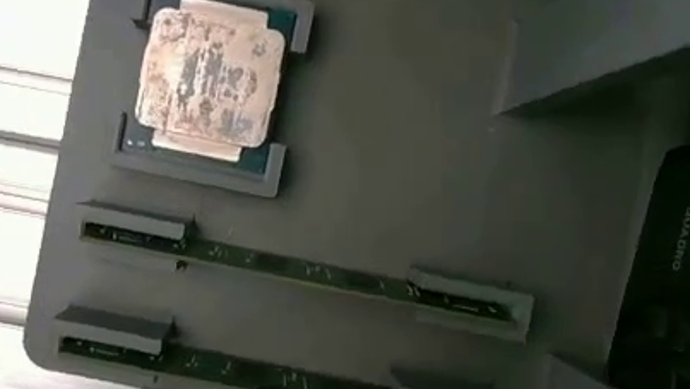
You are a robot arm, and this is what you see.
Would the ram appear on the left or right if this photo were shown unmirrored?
left
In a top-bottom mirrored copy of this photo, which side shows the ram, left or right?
left
